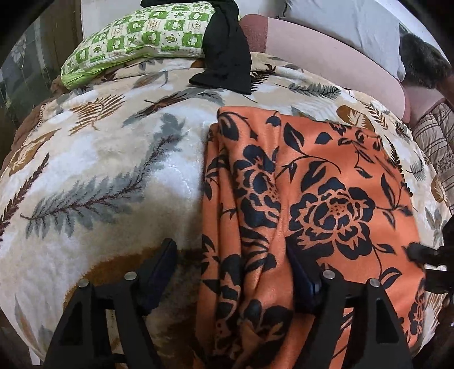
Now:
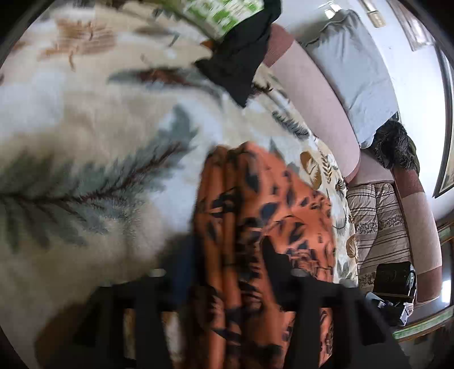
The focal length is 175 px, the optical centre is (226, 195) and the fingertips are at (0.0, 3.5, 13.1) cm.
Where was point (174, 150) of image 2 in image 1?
[165, 141]
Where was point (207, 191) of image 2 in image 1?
[206, 161]
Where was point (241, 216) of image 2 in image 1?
[231, 166]
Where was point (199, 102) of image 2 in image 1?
[186, 104]
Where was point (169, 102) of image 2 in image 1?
[159, 115]
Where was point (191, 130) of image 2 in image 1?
[179, 124]
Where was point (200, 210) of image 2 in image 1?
[204, 177]
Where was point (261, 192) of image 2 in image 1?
[240, 138]
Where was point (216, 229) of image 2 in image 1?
[210, 186]
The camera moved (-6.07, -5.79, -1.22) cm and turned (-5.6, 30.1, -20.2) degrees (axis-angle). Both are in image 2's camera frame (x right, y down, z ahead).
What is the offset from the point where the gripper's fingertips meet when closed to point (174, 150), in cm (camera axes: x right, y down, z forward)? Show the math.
In image 1: (165, 141)
Lens distortion: small
With the camera's turn undone = (165, 141) rotated by (5.6, -30.1, 20.2) degrees = (61, 48)
Shift in x = 61 - 174 = -113 px
Pixels from centre = 61 - 226 = -165 px
Depth = (focal length × move right - pixels from centre × move ahead) / shift = (175 × (-6.07) - (-165) × (-1.22)) / (-113) = (-1062.25 - 201.3) / (-113) = -1263.55 / (-113) = 11.2 cm
Right of the camera ≈ -3.5 cm
Down from the camera ≈ -3.0 cm
From the fingertips = (right, down, depth) - fingertips = (-3.5, -3.0, 11.2) - (0.0, 3.5, 13.1) = (-3.5, -6.5, -1.9) cm
Would closing now pinch that exact spot? no
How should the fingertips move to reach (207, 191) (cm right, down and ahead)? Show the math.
In image 1: (206, 161)
Lens distortion: small
With the camera's turn undone = (206, 161) rotated by (5.6, -30.1, 20.2) degrees = (118, 109)
Shift in x = 118 - 207 = -89 px
Pixels from centre = 118 - 226 = -108 px
Depth = (focal length × move right - pixels from centre × move ahead) / shift = (175 × (-6.07) - (-108) × (-1.22)) / (-89) = (-1062.25 - 131.76) / (-89) = -1194.01 / (-89) = 13.4 cm
Right of the camera = (x - centre x) × depth / focal length = (207 - 226) × 13.4 / 175 = -1.5 cm
Down from the camera = (y - centre y) × depth / focal length = (191 - 195) × 13.4 / 175 = -0.3 cm
From the fingertips = (right, down, depth) - fingertips = (-1.5, -0.3, 13.4) - (0.0, 3.5, 13.1) = (-1.5, -3.8, 0.3) cm
Would closing now pinch that exact spot? no
